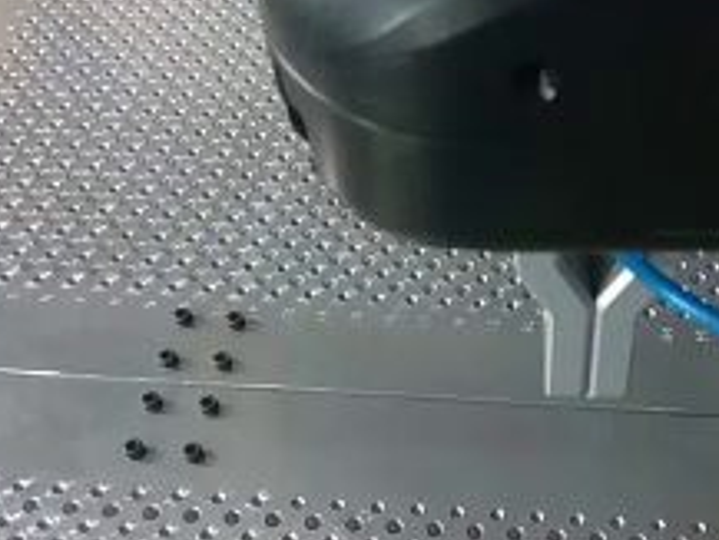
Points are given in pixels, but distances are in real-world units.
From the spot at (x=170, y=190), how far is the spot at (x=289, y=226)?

about 0.088 metres

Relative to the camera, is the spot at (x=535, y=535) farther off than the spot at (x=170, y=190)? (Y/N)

N

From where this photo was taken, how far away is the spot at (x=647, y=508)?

about 0.481 metres

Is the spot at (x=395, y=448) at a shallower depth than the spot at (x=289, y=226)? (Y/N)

Y

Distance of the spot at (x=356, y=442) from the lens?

about 0.529 metres

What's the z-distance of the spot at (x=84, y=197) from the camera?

about 0.686 metres

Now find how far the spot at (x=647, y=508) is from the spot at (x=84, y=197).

about 0.411 metres

